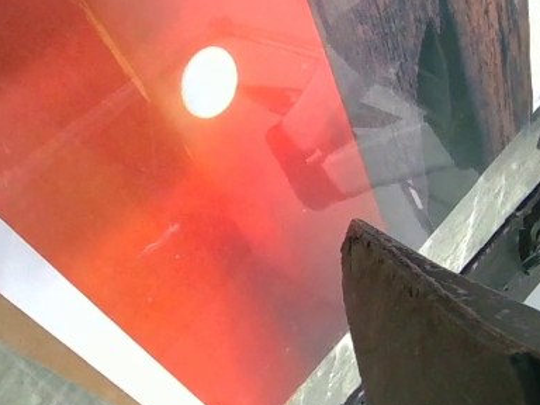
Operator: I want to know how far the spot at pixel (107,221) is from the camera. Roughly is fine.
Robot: It's roughly 8 in from the lens.
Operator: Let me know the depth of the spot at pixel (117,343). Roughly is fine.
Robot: Roughly 9 in from the viewpoint.
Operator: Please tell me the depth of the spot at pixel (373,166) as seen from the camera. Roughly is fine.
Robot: It's about 12 in away.
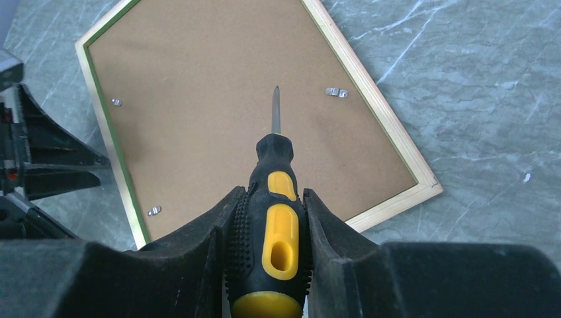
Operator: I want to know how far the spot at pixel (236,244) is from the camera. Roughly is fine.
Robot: It's roughly 4 in from the lens.
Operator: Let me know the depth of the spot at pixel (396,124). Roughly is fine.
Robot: Roughly 11 in from the viewpoint.
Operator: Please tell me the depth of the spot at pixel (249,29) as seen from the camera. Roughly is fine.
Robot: It's about 14 in away.
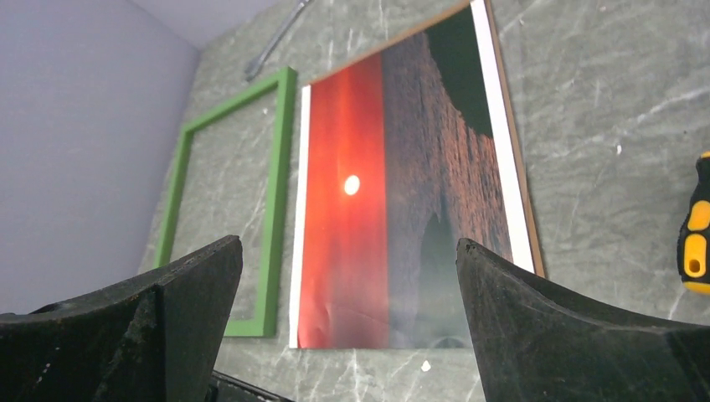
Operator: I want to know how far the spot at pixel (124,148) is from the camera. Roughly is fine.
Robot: It's roughly 31 in from the lens.
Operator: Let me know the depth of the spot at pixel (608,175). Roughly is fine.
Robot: Roughly 12 in from the viewpoint.
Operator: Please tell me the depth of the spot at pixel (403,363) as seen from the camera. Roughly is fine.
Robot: It's about 14 in away.
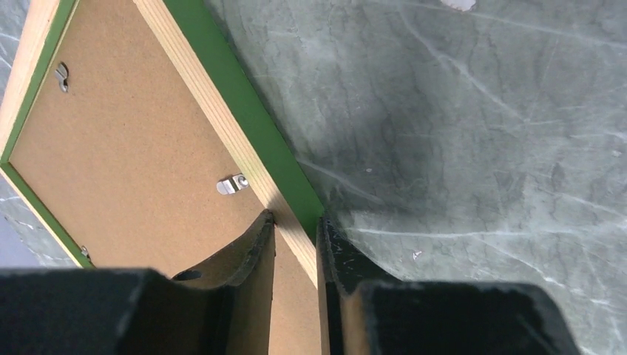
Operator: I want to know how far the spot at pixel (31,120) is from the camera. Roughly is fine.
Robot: It's roughly 10 in from the lens.
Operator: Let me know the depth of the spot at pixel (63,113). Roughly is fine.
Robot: Roughly 8 in from the viewpoint.
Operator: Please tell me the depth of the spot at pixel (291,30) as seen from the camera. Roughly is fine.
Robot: It's about 5 in away.
